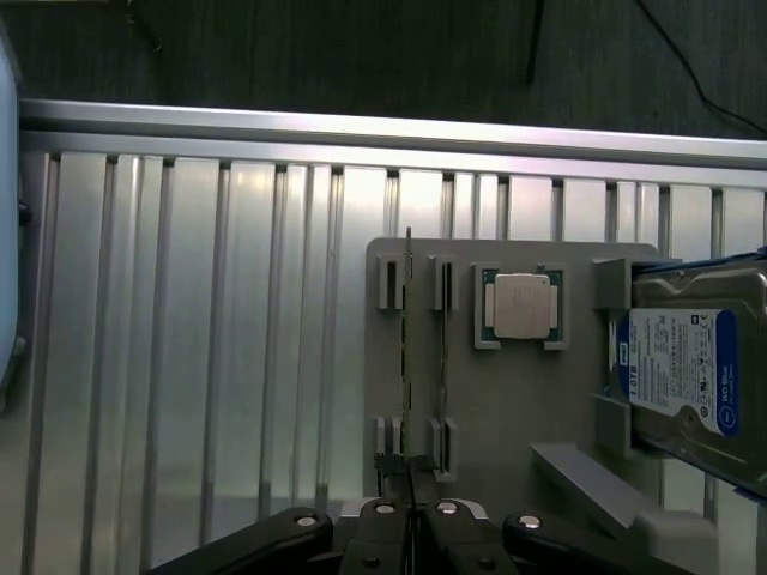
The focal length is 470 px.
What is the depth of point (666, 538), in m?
0.190
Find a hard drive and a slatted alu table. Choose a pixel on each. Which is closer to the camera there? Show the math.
Hard drive: pixel (689, 371), depth ≈ 24.3 cm
Slatted alu table: pixel (180, 361), depth ≈ 32.7 cm
Comparison: 24.3 < 32.7
Answer: hard drive
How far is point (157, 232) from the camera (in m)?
0.330
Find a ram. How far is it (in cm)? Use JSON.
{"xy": [442, 361], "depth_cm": 31.8}
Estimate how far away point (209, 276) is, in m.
0.329
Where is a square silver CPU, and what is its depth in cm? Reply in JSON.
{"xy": [521, 306], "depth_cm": 31.5}
